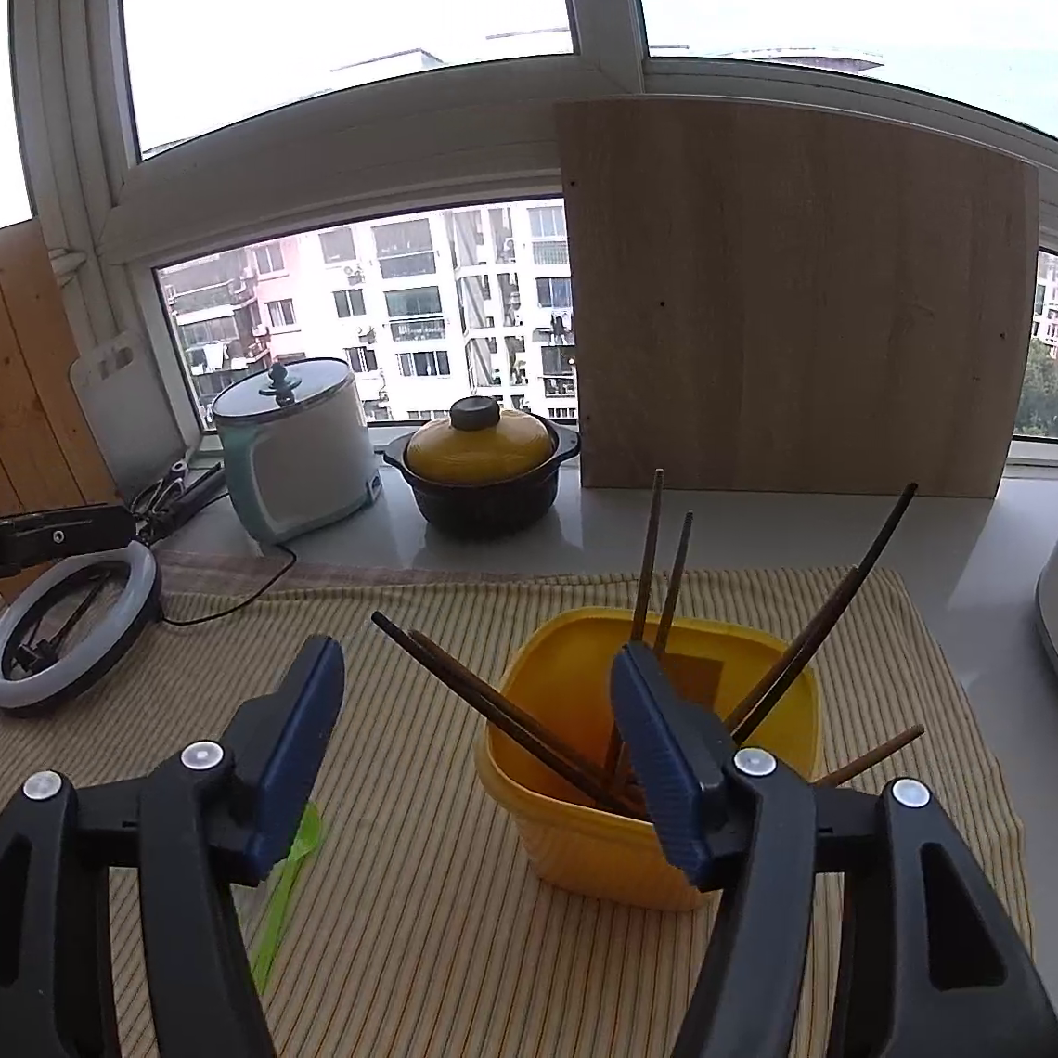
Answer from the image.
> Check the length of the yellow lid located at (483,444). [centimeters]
I make the yellow lid located at (483,444) about 14.4 cm.
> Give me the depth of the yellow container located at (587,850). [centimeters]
20.5 cm, roughly.
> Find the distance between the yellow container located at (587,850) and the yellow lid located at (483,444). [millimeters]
Approximately 394 mm.
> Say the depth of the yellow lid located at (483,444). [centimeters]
It's roughly 54.2 cm from the lens.
